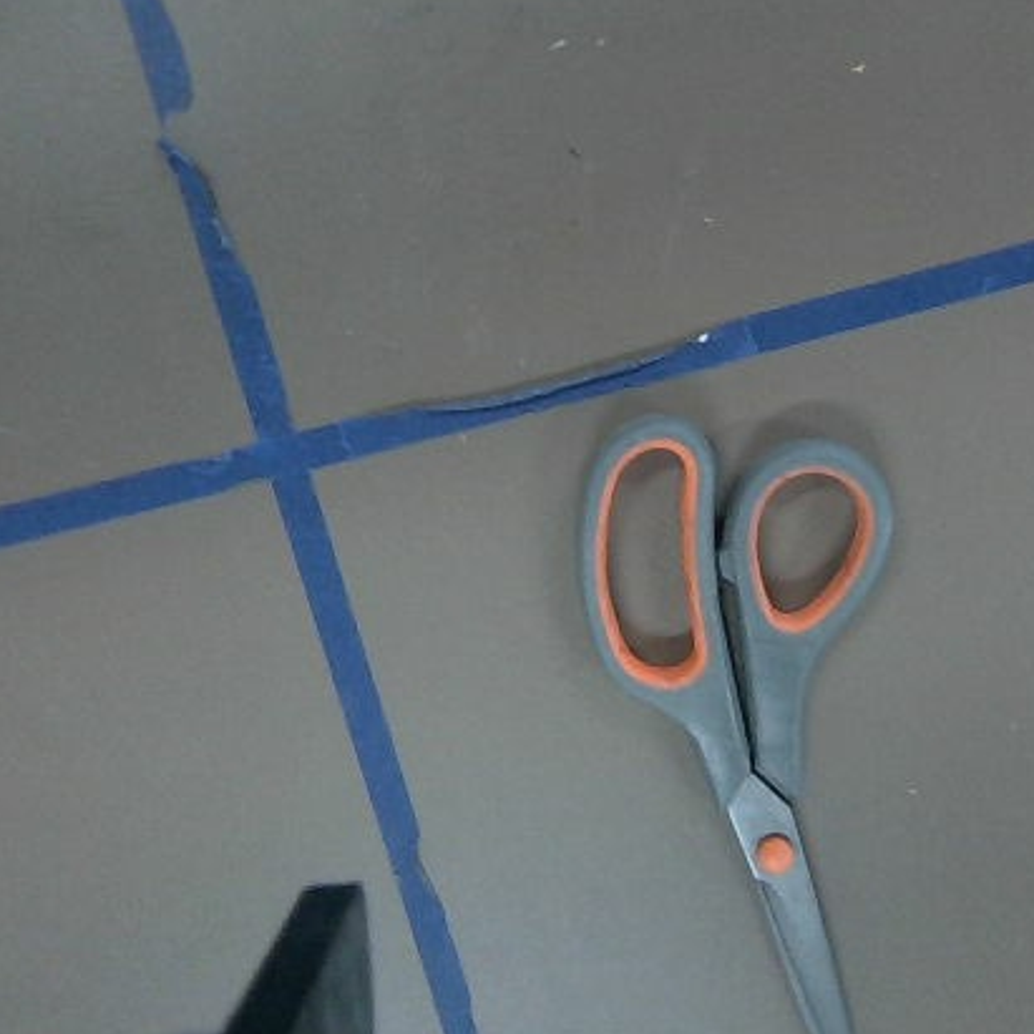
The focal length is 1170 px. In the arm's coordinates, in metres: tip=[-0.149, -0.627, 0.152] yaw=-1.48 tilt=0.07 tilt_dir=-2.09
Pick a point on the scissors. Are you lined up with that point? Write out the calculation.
Scissors: pixel (738, 690)
Spot straight below the gripper: (650, 629)
Error right in the image: about 0.022 m
Error up in the image: about -0.016 m
Image right, in the arm's axes = (cos(yaw), sin(yaw)) = (cos(-1.48), sin(-1.48)) = (0.091, -0.996)
Image up, in the arm's axes = (-sin(yaw), cos(yaw)) = (0.996, 0.091)
Move = error right * image right + error up * image up = 0.022 * (0.091, -0.996) + (-0.016) * (0.996, 0.091) = (-0.014, -0.023) m
New position = tip + move = (-0.149, -0.627) + (-0.014, -0.023) = (-0.163, -0.650) m
Length of the move = sqrt((-0.014)^2 + (-0.023)^2) = 0.027 m
Lined up (within 0.02 m)? 0.027 >= 0.02, so no
